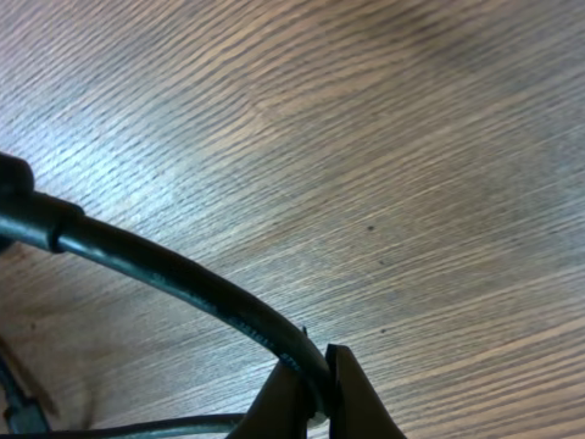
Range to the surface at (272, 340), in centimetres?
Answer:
The camera is 6.9 cm from the surface at (272, 340).
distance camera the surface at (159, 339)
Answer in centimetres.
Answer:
Maybe 19.0 cm.
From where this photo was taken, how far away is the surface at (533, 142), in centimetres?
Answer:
The depth is 13.0 cm.
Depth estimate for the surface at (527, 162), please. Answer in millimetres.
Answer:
The depth is 132 mm.
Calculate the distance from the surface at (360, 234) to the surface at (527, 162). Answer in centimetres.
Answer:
Best guess: 6.5 cm.
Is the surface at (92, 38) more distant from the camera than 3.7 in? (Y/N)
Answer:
Y
